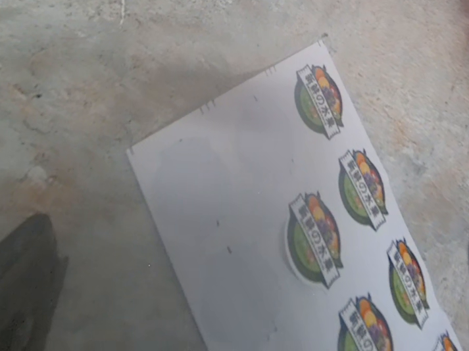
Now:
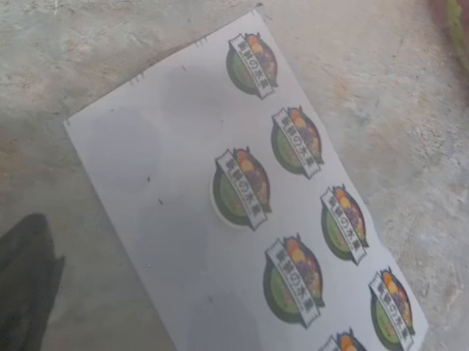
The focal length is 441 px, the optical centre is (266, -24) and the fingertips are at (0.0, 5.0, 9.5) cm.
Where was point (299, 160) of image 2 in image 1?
[365, 209]
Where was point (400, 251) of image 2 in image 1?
[454, 313]
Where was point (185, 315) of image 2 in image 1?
out of view
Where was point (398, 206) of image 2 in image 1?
[452, 263]
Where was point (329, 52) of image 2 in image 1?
[388, 93]
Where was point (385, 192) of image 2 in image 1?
[440, 248]
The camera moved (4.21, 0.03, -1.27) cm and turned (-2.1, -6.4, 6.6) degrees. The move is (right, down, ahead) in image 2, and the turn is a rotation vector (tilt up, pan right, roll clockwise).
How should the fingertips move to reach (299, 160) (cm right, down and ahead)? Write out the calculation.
In image 1: (365, 209)
Lens distortion: small
Without the rotation = (365, 209) rotated by (2.1, 6.4, -6.6) degrees = (442, 181)
Parallax in x = 442 - 299 = 143 px
Pixels from centre = 442 - 266 = 176 px
Depth = (focal length * move right - pixels from centre * move ahead) / parallax = (441 * 4.21 - 176 * (-1.27)) / 143 = (1856.61 - (-223.52)) / 143 = 2080.13 / 143 = 14.5 cm
Right of the camera ≈ 1.1 cm
Down from the camera ≈ 5.7 cm
From the fingertips = (right, down, depth) - fingertips = (1.1, 5.7, 14.5) - (0.0, 5.0, 9.5) = (1.1, 0.7, 5.0) cm
Between the fingers? no
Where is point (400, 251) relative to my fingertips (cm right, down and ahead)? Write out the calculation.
In image 1: (454, 313)
Lens distortion: small
Without the rotation = (454, 313) rotated by (2.1, 6.4, -6.6) degrees = (548, 280)
Parallax in x = 548 - 400 = 148 px
Pixels from centre = 548 - 266 = 282 px
Depth = (focal length * move right - pixels from centre * move ahead) / parallax = (441 * 4.21 - 282 * (-1.27)) / 148 = (1856.61 - (-358.14)) / 148 = 2214.75 / 148 = 15.0 cm
Right of the camera ≈ 4.6 cm
Down from the camera ≈ 8.8 cm
From the fingertips = (right, down, depth) - fingertips = (4.6, 8.8, 15.0) - (0.0, 5.0, 9.5) = (4.6, 3.8, 5.5) cm
Between the fingers? no
